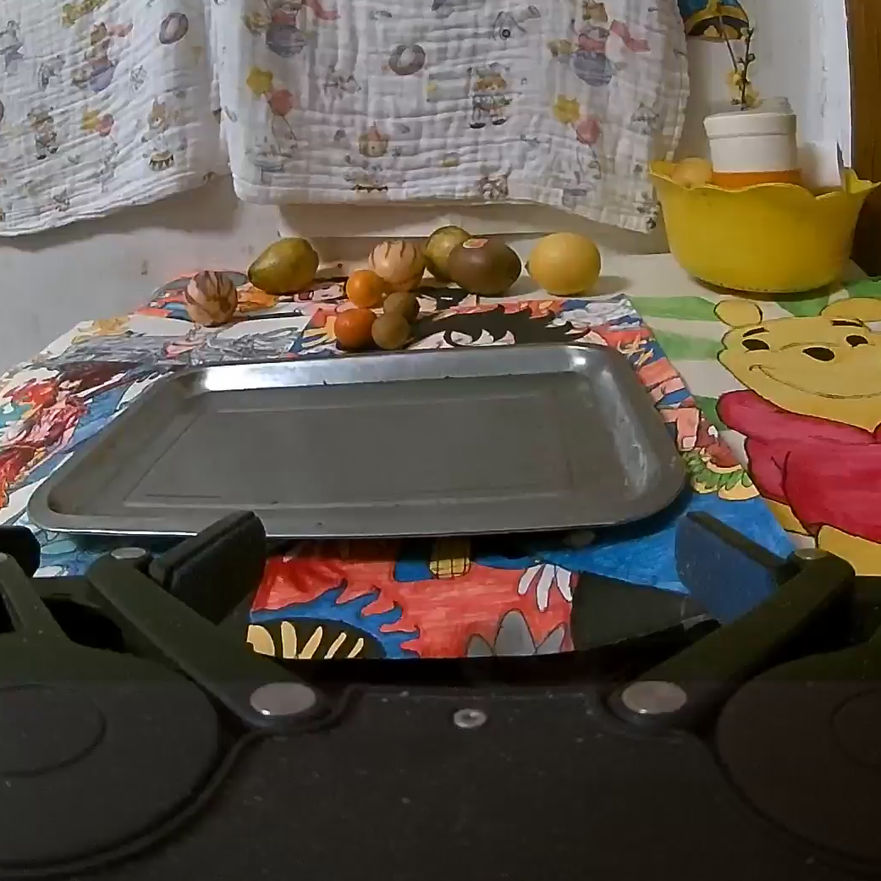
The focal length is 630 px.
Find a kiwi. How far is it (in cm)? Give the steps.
Location: (484, 267)
Edges: (454, 249), (514, 283)
Size in pixels = √((514 - 454)² + (283 - 249)²) = 69 px
True size ≈ 6.1 cm
Distance from the camera = focal length × true size / size in pixels = 630 × 6.1 / 69 = 55.7 cm
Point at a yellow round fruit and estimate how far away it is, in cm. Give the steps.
Location: (564, 260)
Edges: (528, 264), (600, 264)
Size in pixels = 600 - 528 = 72 px
True size ≈ 6.2 cm
Distance from the camera = focal length × true size / size in pixels = 630 × 6.2 / 72 = 54.2 cm
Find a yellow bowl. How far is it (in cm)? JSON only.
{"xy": [775, 237], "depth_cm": 44.8}
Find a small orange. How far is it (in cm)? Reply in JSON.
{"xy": [366, 290], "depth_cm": 55.5}
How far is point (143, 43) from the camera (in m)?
0.572
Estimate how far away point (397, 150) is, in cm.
60.7
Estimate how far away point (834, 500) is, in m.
0.241
